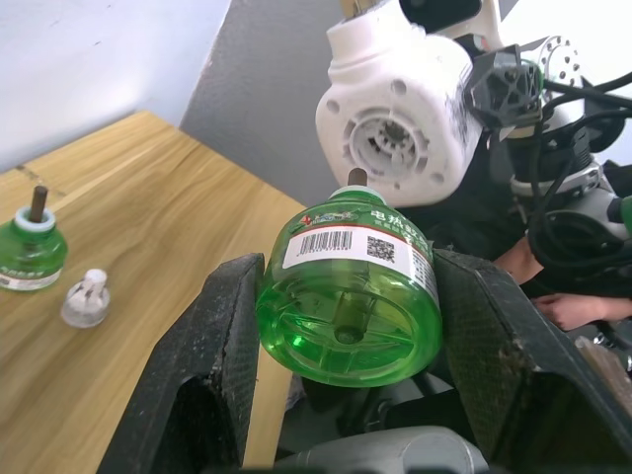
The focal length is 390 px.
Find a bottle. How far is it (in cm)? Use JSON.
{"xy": [348, 299], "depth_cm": 8.1}
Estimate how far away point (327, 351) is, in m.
0.10
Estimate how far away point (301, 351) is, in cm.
9.6
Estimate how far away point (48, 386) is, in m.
0.25
